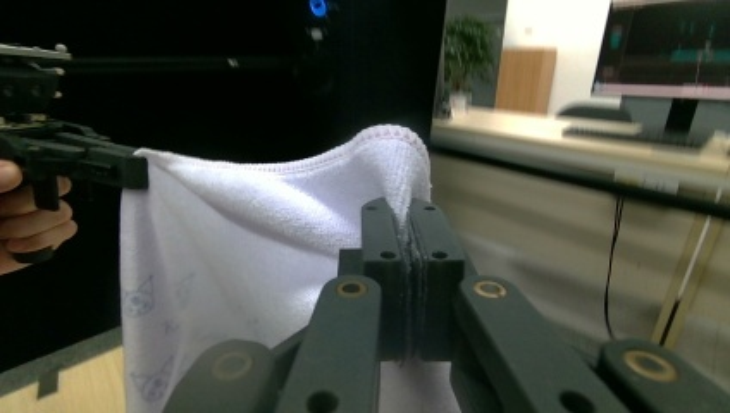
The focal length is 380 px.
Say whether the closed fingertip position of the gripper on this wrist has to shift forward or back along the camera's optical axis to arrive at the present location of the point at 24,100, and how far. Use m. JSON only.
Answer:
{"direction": "forward", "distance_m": 0.166}

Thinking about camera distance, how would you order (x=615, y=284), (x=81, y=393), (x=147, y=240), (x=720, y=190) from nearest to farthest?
1. (x=147, y=240)
2. (x=81, y=393)
3. (x=720, y=190)
4. (x=615, y=284)

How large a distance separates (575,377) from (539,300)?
1.76 m

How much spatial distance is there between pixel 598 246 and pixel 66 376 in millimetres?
1520

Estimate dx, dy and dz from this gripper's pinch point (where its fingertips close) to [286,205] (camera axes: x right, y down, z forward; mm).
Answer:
(-43, -7, 52)

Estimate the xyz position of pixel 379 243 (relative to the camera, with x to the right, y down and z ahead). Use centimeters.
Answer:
(0.4, 0.9, 8.7)

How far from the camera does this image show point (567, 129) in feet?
5.26

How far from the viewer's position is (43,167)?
24.2cm

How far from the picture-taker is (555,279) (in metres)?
1.52

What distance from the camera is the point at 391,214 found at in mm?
101

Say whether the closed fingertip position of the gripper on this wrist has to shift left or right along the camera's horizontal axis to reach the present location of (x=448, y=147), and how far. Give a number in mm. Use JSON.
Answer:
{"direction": "right", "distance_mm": 337}

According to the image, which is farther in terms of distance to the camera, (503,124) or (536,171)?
(503,124)

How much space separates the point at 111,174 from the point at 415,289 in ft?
0.85

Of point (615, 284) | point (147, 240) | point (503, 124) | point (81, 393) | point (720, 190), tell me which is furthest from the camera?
point (503, 124)

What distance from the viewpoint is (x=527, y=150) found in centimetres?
144.7

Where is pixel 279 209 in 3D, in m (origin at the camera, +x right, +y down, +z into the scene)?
(-0.037, 0.001, 0.166)

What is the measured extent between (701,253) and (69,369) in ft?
5.19

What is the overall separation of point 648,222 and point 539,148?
0.43 m

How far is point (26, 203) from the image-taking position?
0.868 ft

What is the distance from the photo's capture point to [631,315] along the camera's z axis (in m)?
1.35

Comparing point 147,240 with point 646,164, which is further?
point 646,164

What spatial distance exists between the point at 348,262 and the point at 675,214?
1.45m

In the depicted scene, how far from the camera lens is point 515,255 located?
5.302ft

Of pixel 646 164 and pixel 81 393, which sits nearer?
pixel 81 393

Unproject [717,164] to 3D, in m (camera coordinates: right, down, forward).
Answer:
(1.035, -0.123, 1.092)

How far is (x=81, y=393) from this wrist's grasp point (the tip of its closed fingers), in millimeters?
570

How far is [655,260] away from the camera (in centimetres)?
124.1
